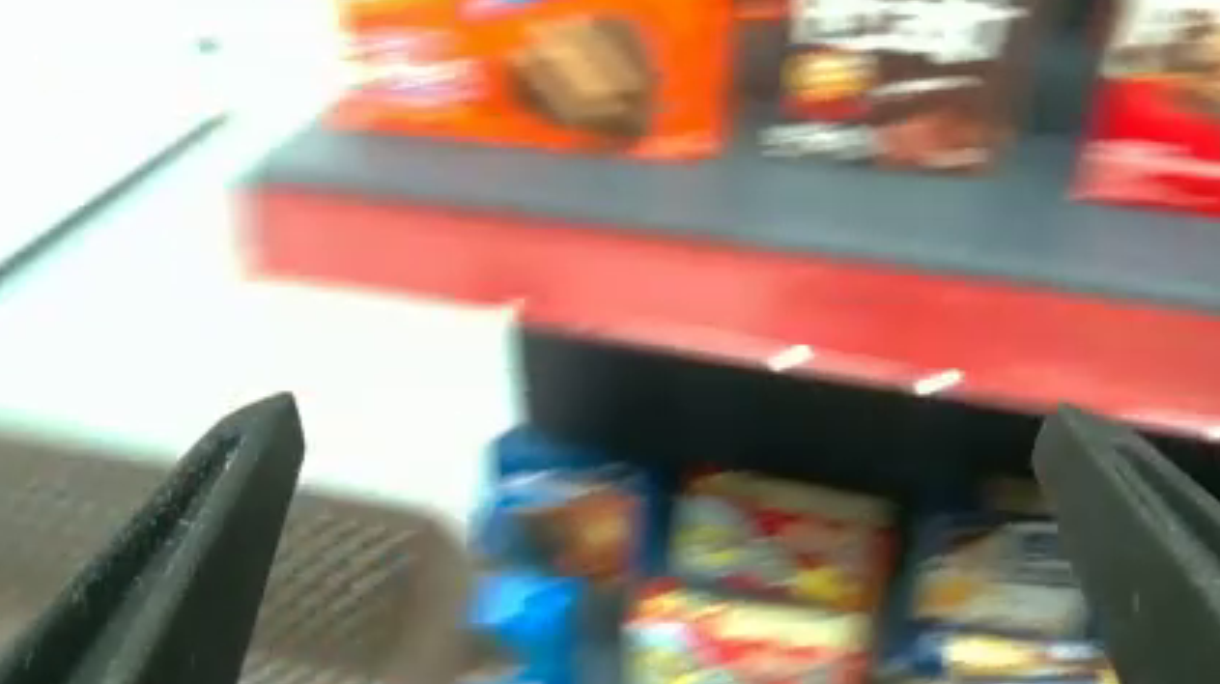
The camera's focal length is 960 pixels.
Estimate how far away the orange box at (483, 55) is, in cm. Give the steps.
Real span ≈ 15.5 cm
Edge pixels: (349, 55), (728, 55)
Span in the image = 728 − 349 = 379 px
Depth = focal length × real span / span in the image = 960 × 15.5 / 379 = 39.3 cm
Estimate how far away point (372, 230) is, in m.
0.376
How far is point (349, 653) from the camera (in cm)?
33.3
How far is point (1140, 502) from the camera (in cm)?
10.1
